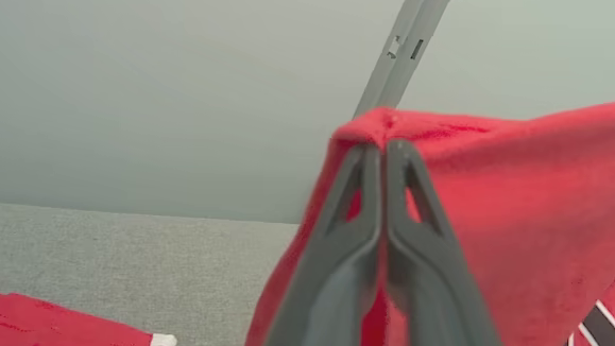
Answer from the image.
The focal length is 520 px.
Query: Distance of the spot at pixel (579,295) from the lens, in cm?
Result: 14.8
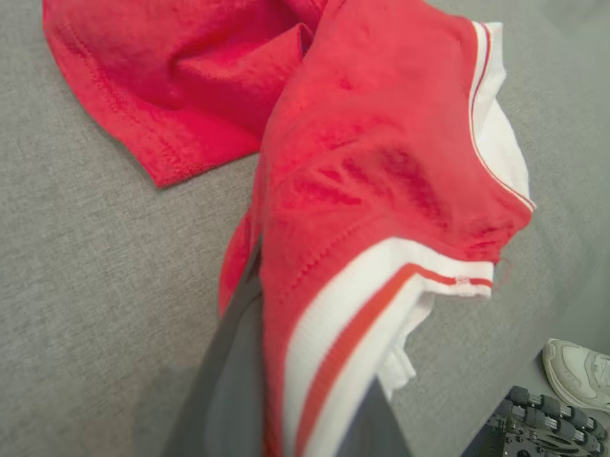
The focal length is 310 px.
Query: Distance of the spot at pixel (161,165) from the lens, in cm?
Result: 14.3
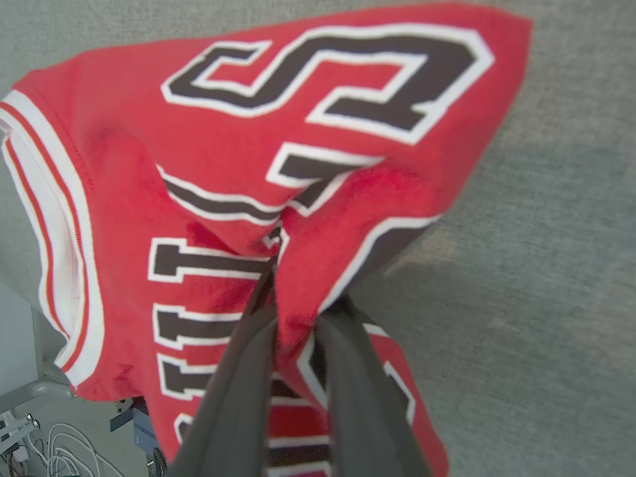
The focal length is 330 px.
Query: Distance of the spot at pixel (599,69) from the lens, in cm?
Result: 8.8
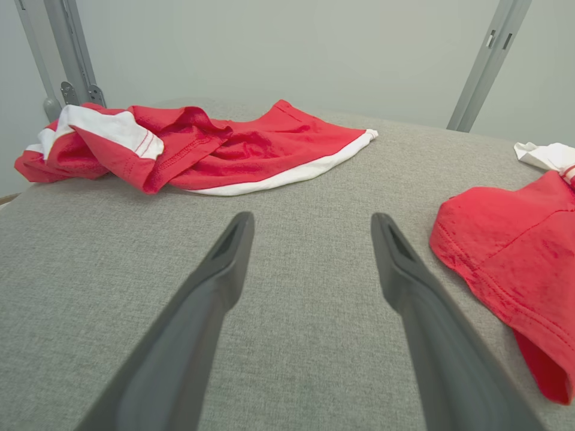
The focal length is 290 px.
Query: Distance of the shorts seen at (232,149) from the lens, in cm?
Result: 30.9
